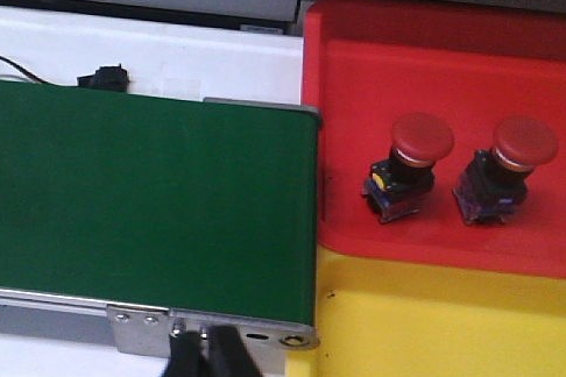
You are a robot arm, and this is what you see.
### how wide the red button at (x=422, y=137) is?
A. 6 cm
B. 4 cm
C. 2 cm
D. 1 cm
B.

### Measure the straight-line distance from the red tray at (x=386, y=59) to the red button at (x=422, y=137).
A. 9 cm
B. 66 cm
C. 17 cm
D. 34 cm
C.

